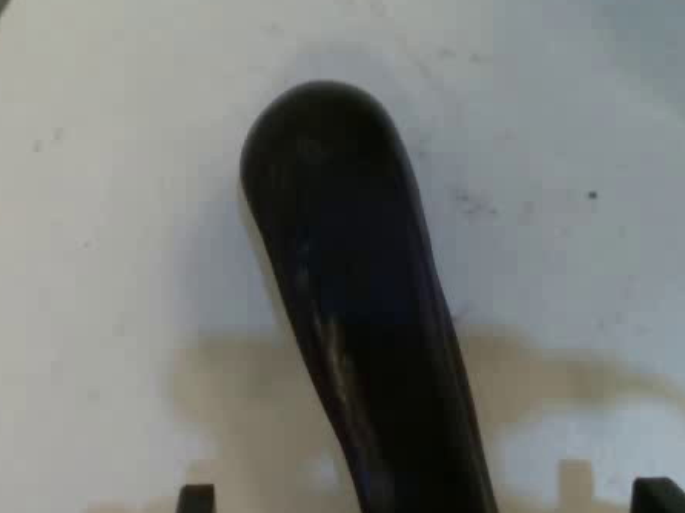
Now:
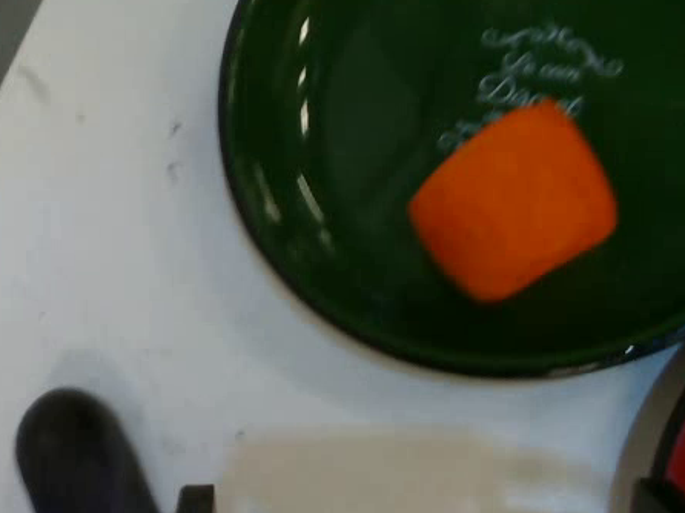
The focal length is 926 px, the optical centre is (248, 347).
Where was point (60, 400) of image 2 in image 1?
[329, 93]
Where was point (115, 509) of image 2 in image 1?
[417, 271]
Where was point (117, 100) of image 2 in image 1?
out of view
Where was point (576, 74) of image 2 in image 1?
out of view
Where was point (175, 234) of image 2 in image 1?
out of view
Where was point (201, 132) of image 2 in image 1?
out of view
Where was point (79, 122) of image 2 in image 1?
out of view
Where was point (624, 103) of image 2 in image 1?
out of view
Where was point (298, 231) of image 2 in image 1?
out of view
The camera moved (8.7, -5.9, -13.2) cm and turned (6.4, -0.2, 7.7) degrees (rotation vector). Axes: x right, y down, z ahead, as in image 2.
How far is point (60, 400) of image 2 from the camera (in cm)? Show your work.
In image 1: (329, 93)
Lens distortion: small
Without the rotation = (329, 93) rotated by (-6.4, 0.2, -7.7) degrees = (303, 193)
Disparity in x = 303 − 60 = 243 px
Pixels from centre = 303 − 248 = 55 px
Depth = (focal length × move right − pixels from centre × move ahead) ÷ disparity = (926 × 8.7 − 55 × (-13.2)) ÷ 243 = (8056.2 − (-726)) ÷ 243 = 8782.2 ÷ 243 = 36.1 cm
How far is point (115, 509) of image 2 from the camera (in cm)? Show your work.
In image 1: (417, 271)
Lens distortion: small
Without the rotation = (417, 271) rotated by (-6.4, 0.2, -7.7) degrees = (415, 352)
Disparity in x = 415 − 115 = 300 px
Pixels from centre = 415 − 248 = 167 px
Depth = (focal length × move right − pixels from centre × move ahead) ÷ disparity = (926 × 8.7 − 167 × (-13.2)) ÷ 300 = (8056.2 − (-2204.4)) ÷ 300 = 10260.6 ÷ 300 = 34.2 cm
